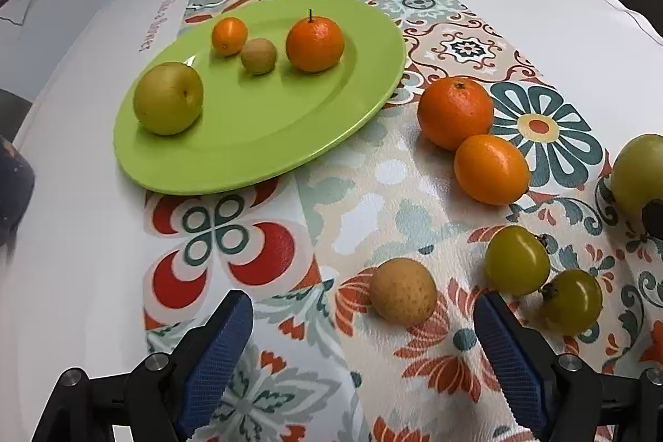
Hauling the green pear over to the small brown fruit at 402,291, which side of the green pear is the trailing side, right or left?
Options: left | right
left
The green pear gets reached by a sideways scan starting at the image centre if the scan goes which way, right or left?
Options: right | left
left
